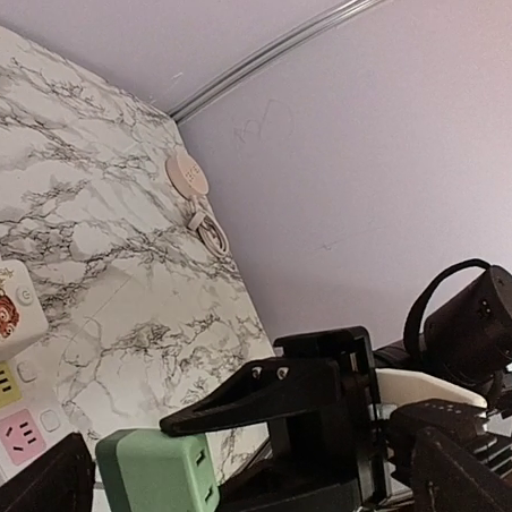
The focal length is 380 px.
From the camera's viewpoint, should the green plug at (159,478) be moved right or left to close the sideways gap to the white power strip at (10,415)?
Left
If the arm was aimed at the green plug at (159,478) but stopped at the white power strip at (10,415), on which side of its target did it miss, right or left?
Left
